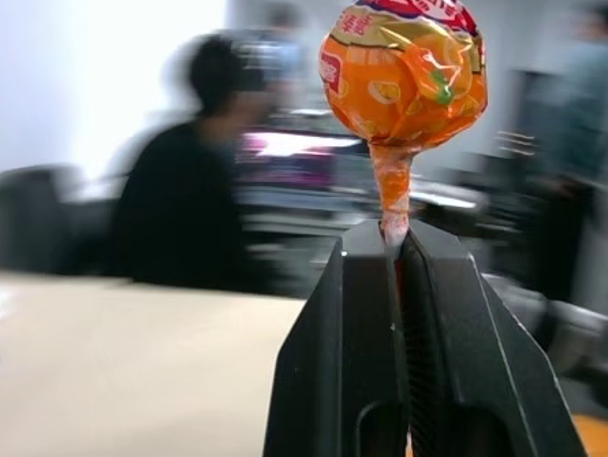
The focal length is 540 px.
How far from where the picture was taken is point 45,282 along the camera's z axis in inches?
31.03

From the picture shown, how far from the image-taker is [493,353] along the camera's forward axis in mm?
63

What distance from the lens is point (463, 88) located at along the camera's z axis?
92 mm

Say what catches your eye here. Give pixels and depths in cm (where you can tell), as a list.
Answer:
- pale beige tabletop (92,420)
- crinkled orange wrapper (402,63): 8.9 cm

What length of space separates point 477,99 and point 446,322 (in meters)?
0.047

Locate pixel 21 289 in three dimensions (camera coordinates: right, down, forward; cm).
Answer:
(-37.7, 8.1, 75.6)

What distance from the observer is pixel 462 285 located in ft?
0.233

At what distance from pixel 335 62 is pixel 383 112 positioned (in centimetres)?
1.4

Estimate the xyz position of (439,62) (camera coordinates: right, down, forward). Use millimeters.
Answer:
(23, -29, 90)

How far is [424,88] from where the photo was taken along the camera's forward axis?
0.290ft

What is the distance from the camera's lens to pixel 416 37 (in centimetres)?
9.1

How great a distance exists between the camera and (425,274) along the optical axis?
2.91 inches

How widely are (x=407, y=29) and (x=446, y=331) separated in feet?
0.179

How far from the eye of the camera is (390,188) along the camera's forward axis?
0.322ft
